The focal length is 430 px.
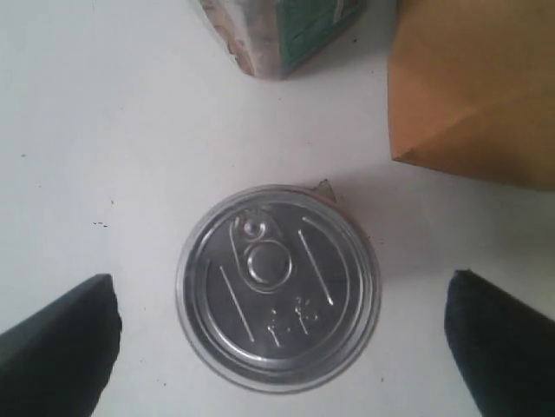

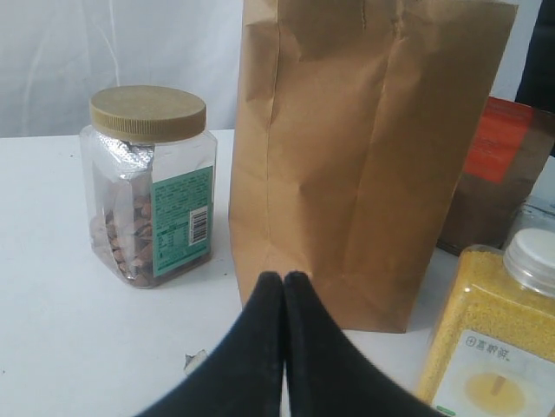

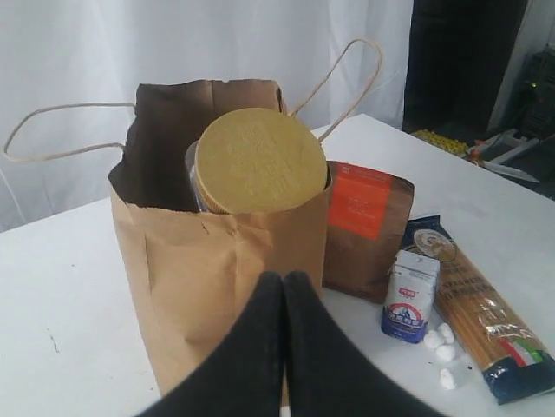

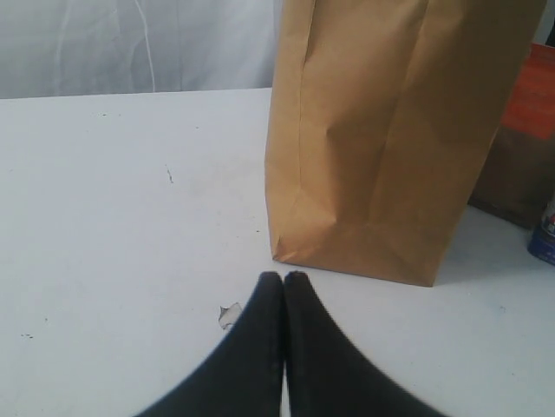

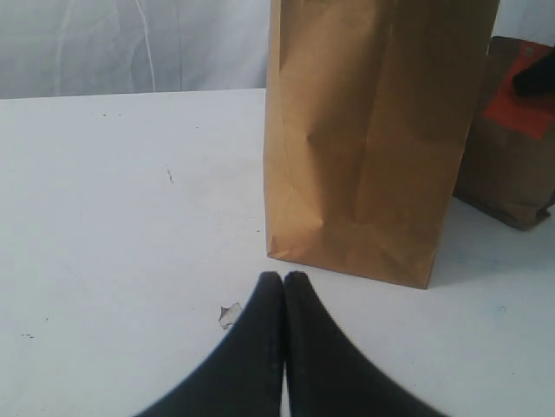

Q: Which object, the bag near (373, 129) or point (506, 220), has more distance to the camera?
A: Point (506, 220), it's more distant.
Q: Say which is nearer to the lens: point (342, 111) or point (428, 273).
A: Looks like point (342, 111).
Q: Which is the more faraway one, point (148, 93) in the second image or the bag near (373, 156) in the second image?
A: point (148, 93) in the second image
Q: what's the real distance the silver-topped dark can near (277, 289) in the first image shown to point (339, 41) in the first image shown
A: I get 191 mm.
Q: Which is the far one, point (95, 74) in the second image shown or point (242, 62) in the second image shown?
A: Point (95, 74) in the second image shown lies farther out.
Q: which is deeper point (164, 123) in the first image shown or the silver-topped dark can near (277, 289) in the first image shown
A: I'd go with point (164, 123) in the first image shown.
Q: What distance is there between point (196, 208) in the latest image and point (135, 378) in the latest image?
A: The distance is about 193 mm.
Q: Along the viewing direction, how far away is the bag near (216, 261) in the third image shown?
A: 300 mm from the camera.
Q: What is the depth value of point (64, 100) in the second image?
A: That's 741 mm.
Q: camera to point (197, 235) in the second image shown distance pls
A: Roughly 407 mm from the viewpoint.
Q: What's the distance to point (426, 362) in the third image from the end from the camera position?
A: It's about 487 mm away.
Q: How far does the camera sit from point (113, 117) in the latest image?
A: Approximately 627 mm.
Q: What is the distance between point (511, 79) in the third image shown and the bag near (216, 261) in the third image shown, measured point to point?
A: I'd say 2526 mm.
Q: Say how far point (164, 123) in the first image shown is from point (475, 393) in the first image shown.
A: I get 235 mm.
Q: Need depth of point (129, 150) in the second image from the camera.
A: Point (129, 150) in the second image sits about 336 mm away.
